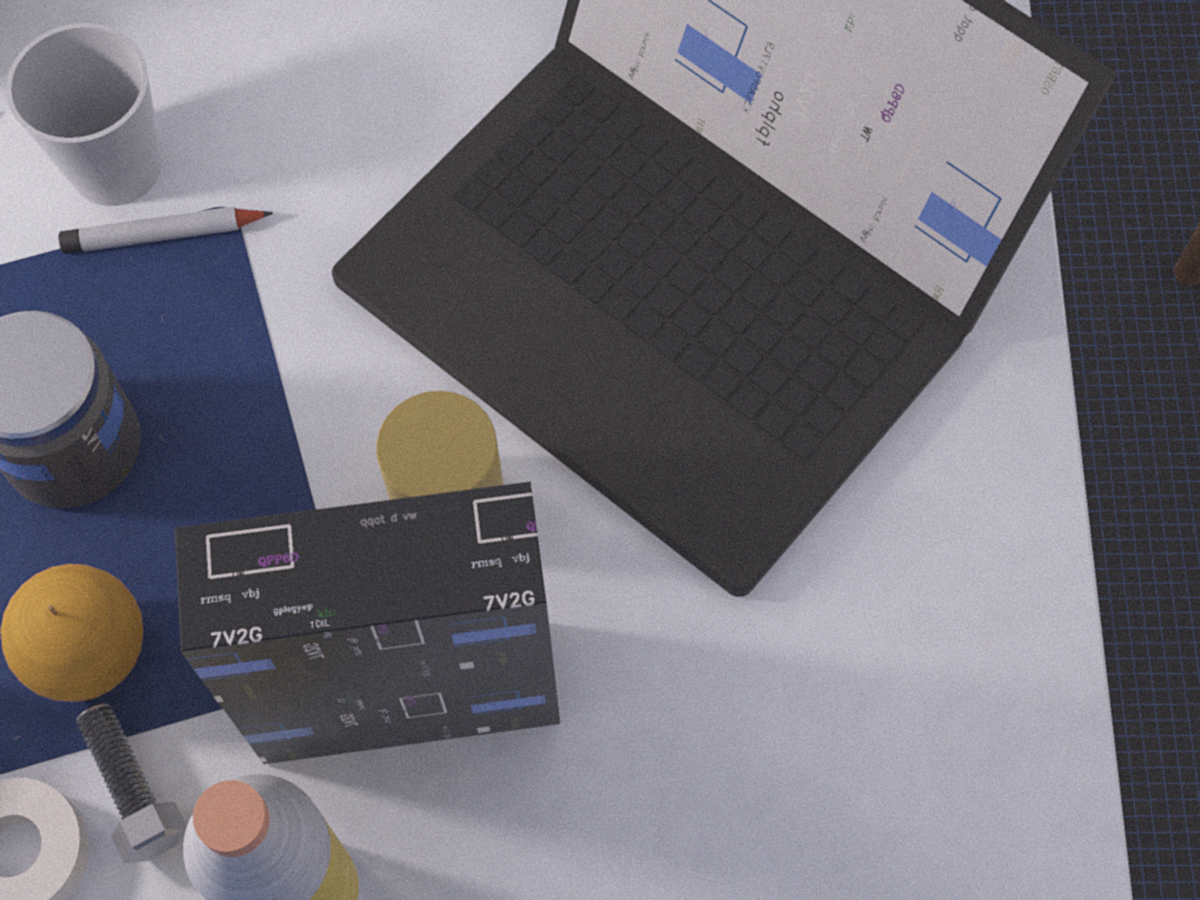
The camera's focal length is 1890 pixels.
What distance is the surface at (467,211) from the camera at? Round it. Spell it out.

Forty-four inches

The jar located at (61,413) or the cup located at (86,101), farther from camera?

The cup

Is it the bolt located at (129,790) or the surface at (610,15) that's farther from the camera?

The surface at (610,15)

